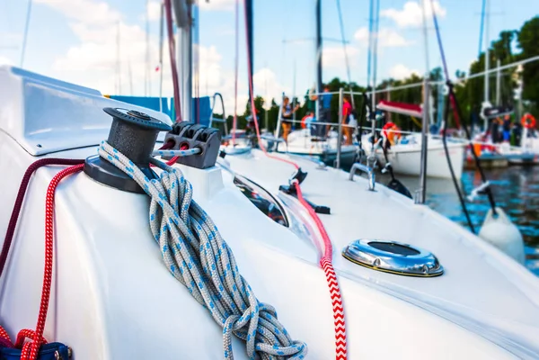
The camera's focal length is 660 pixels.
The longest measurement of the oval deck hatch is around 0.2 m.
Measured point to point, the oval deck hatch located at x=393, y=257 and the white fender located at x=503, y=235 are 1.5 m apart.
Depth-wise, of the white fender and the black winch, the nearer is the black winch.
